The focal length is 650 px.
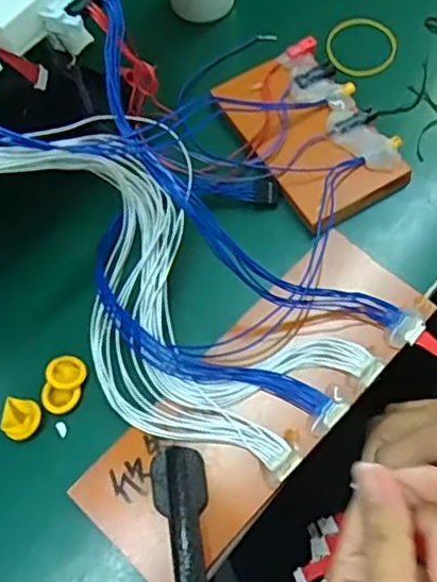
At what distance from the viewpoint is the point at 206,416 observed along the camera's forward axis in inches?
12.74

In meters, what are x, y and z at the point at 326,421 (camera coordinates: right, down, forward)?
(0.053, 0.064, 0.318)

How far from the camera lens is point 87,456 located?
32.9 centimetres

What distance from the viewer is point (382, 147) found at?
37.9 centimetres

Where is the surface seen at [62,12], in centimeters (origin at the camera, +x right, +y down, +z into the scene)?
(-7.0, -12.6, 30.0)

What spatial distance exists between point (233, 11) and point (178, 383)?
0.284 m

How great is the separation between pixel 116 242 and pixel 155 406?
0.094m

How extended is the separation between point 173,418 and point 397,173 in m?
0.192

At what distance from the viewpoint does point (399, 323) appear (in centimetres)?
33.5

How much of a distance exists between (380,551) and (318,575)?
0.136 m

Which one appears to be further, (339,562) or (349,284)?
(349,284)

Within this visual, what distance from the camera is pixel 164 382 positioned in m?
0.334

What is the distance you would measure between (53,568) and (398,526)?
163mm

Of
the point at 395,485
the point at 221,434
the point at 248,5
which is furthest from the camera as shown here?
the point at 248,5

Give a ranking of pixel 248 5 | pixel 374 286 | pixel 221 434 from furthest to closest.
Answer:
pixel 248 5 > pixel 374 286 > pixel 221 434

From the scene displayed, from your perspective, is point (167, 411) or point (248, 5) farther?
point (248, 5)

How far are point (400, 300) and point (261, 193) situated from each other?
0.103 m

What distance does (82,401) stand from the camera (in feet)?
1.125

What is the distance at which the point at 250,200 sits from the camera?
15.15 inches

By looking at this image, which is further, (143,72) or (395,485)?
(143,72)

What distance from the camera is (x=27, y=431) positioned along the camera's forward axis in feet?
1.104

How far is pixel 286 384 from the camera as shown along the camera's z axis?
32.8 centimetres

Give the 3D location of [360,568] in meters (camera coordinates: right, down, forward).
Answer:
(0.062, 0.120, 0.278)
